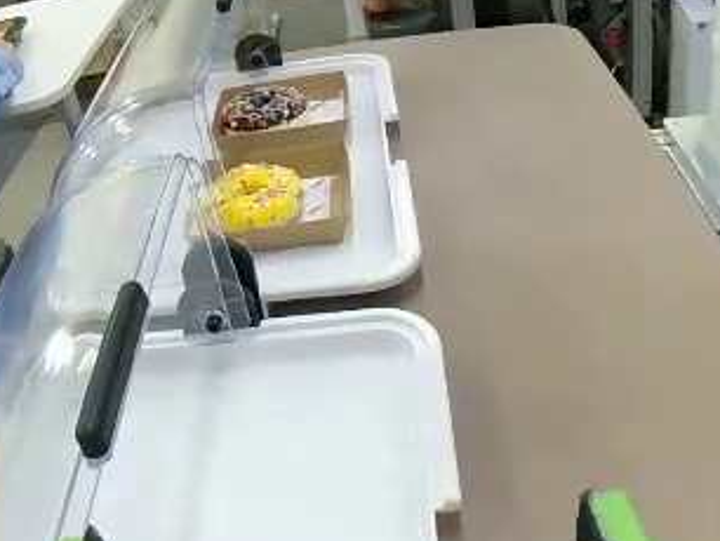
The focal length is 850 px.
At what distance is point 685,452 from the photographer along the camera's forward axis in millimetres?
505

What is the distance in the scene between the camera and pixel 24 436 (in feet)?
0.98

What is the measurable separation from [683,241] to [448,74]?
402 millimetres

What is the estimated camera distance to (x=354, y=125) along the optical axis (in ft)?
2.88

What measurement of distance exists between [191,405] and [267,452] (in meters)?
0.08

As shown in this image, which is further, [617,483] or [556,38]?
[556,38]

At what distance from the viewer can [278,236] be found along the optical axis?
2.310 ft

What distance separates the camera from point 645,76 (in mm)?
2483

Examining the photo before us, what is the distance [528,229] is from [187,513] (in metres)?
0.38

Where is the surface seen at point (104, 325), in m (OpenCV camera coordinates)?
(-0.108, 0.024, 0.352)

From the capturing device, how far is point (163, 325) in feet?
2.01

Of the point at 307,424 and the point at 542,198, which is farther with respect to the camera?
the point at 542,198

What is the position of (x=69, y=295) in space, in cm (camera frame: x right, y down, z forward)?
(-13.2, 1.1, 37.2)

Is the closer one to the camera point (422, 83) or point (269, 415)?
point (269, 415)

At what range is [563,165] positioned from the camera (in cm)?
79.5

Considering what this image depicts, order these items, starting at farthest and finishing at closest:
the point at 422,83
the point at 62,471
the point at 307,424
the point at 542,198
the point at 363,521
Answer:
the point at 422,83
the point at 542,198
the point at 307,424
the point at 363,521
the point at 62,471

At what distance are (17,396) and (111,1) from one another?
1338 millimetres

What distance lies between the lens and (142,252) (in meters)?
0.40

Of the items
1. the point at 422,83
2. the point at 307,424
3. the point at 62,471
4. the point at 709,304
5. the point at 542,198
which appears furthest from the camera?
the point at 422,83

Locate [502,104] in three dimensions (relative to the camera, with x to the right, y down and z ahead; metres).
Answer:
(0.156, -0.179, 0.908)

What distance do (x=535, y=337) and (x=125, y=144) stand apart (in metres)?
0.32

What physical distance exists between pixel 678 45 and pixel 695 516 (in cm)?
198.9

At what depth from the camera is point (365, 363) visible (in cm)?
59.1
